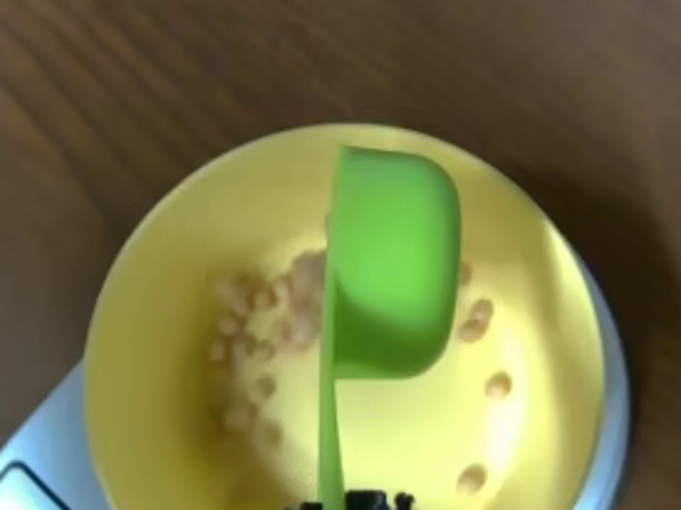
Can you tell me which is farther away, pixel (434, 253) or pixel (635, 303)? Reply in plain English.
Pixel (635, 303) is further.
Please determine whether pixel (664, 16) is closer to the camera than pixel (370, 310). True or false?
False
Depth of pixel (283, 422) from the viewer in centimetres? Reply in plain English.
Somewhere near 21.9 centimetres.
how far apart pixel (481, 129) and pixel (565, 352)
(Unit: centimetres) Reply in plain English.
The distance is about 11.7 centimetres.
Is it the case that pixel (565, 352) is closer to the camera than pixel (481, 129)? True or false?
True
